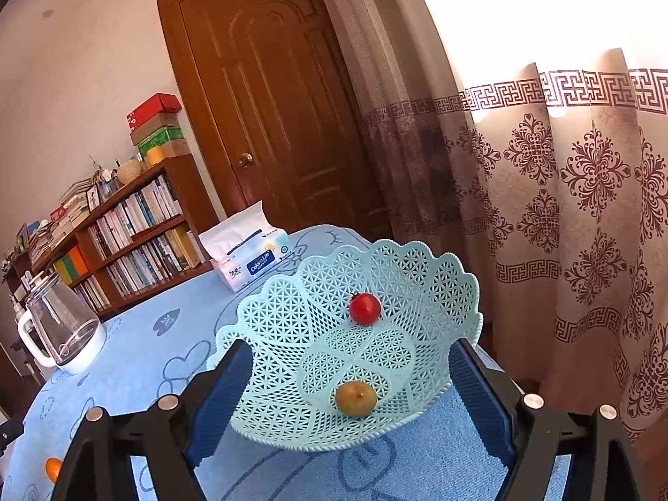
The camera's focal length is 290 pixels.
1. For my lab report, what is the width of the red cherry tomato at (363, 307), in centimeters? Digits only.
2.9
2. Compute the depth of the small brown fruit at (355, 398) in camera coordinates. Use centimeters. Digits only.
17.5
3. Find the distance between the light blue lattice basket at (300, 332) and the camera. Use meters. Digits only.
0.278
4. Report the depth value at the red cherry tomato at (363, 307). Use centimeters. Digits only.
26.2
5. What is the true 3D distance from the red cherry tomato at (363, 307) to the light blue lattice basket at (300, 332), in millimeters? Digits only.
69
